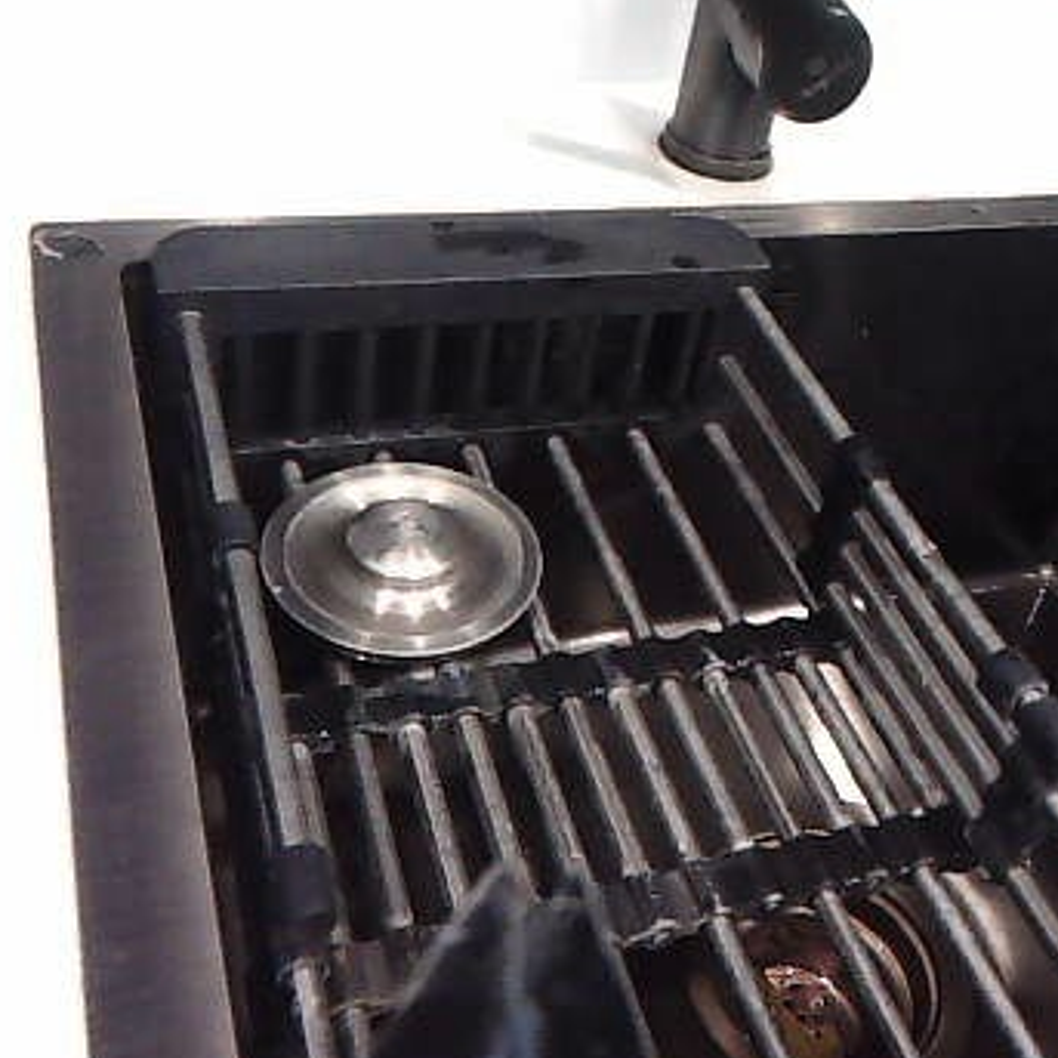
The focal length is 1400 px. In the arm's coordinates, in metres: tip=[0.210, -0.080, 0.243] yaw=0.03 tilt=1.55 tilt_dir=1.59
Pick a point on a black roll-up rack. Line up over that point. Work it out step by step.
Black roll-up rack: at (624, 704)
Going straight down, the gripper lands: below the image
Error right in the image ≈ 0.021 m
Error up in the image ≈ 0.248 m
Image right, in the arm's axes = (cos(yaw), sin(yaw)) = (cos(0.03), sin(0.03)) = (1.000, 0.030)
Image up, in the arm's axes = (-sin(yaw), cos(yaw)) = (-0.030, 1.000)
Move = error right × image right + error up × image up = 0.021 × (1.000, 0.030) + 0.248 × (-0.030, 1.000) = (0.014, 0.249) m
New position = tip + move = (0.210, -0.080) + (0.014, 0.249) = (0.224, 0.169) m
Length of the move = √(0.014² + 0.249²) = 0.249 m
Already lined up (within 0.02 m)? 0.249 ≥ 0.02, so no
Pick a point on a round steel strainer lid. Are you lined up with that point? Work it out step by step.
Round steel strainer lid: at (399, 559)
Going straight down, the gripper lands: below the image
Error right in the image ≈ -0.052 m
Error up in the image ≈ 0.276 m
Image right, in the arm's axes = (cos(yaw), sin(yaw)) = (cos(0.03), sin(0.03)) = (1.000, 0.030)
Image up, in the arm's axes = (-sin(yaw), cos(yaw)) = (-0.030, 1.000)
Move = error right × image right + error up × image up = -0.052 × (1.000, 0.030) + 0.276 × (-0.030, 1.000) = (-0.060, 0.274) m
New position = tip + move = (0.210, -0.080) + (-0.060, 0.274) = (0.150, 0.194) m
Length of the move = √((-0.060)² + 0.274²) = 0.280 m
Lined up (within 0.02 m)? 0.280 ≥ 0.02, so no
